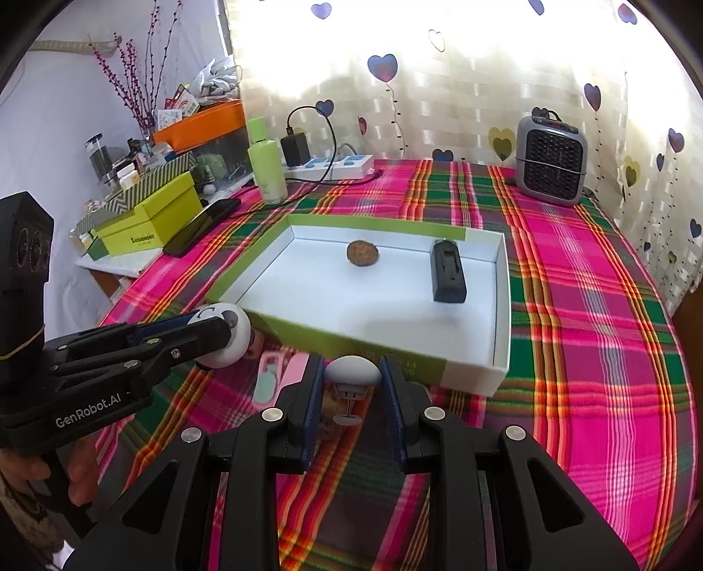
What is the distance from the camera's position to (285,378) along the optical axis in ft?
0.539

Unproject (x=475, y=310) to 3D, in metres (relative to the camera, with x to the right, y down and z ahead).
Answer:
(0.102, 0.013, 0.202)

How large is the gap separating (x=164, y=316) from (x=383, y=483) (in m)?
0.291

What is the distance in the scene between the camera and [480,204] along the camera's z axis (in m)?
0.331

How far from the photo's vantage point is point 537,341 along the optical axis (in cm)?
16.9

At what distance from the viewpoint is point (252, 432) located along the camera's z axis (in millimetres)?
68

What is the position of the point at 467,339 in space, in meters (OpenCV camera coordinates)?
(0.088, 0.033, 0.186)

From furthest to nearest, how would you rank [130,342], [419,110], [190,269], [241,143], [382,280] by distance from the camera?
[241,143]
[419,110]
[190,269]
[382,280]
[130,342]

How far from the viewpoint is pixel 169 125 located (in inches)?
17.97

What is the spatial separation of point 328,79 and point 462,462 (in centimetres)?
66.6

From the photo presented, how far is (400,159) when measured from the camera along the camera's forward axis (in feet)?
1.671

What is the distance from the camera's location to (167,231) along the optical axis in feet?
1.372

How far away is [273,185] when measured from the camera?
409 mm

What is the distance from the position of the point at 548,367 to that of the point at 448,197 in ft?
0.909

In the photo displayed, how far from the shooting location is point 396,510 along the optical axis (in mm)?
113

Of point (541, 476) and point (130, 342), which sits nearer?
point (541, 476)

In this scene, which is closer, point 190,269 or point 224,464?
point 224,464

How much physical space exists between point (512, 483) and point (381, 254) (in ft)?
0.804

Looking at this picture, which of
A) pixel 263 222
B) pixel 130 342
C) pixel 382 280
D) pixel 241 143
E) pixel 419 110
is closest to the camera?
pixel 130 342

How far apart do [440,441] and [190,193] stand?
59.0cm

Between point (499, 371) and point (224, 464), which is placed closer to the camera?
point (224, 464)

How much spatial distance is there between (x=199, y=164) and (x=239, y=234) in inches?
14.13

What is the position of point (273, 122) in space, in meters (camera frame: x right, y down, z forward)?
(-0.191, -0.433, 0.562)
